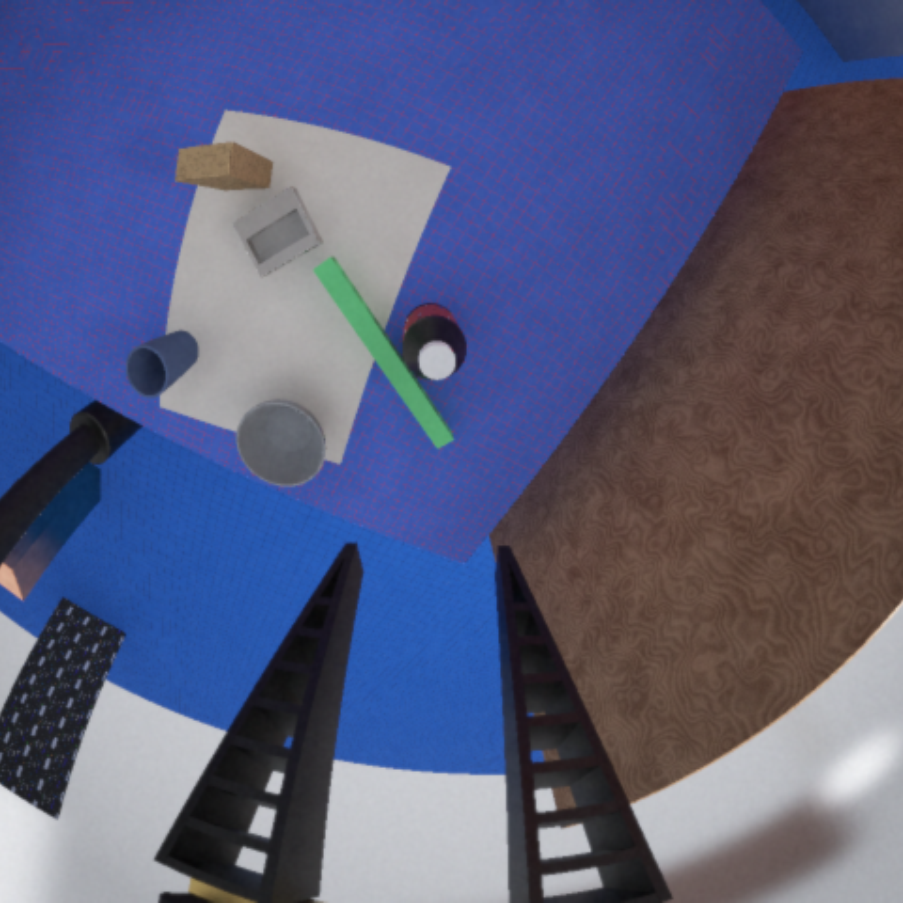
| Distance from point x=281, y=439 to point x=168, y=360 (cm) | 18.1 |
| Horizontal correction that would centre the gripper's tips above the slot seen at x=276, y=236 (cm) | 18.8 |
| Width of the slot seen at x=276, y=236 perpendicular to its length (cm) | 3.3 |
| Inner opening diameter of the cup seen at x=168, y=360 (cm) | 5.4 |
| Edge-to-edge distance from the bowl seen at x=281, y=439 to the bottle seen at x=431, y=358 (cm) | 13.1 |
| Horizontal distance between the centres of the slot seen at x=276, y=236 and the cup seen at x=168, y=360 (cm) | 19.2 |
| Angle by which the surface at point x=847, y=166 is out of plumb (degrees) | 0 |
